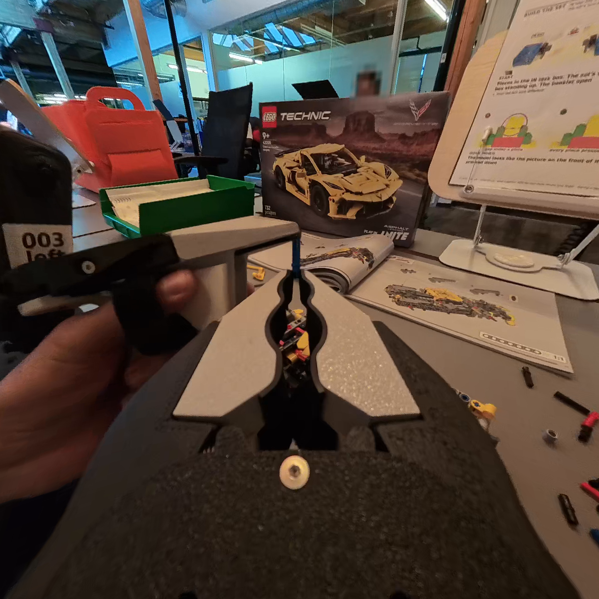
What's the z-distance of the surface at (508, 63) from the camera? Round it.
Roughly 37 centimeters.

Farther one, the surface at (299, 23) or the surface at (592, 104)?
I think the surface at (299, 23).

Looking at this photo, what's the depth of the surface at (253, 75)? Round it.
I'd say 449 centimeters.

Give the depth of the surface at (190, 7) relative to the camera. Round it.
Roughly 454 centimeters.

Let me know the depth of the surface at (323, 276). Round it.
Looks like 40 centimeters.

Distance, the surface at (190, 7) to the surface at (253, 75)? Round it.
approx 171 centimeters

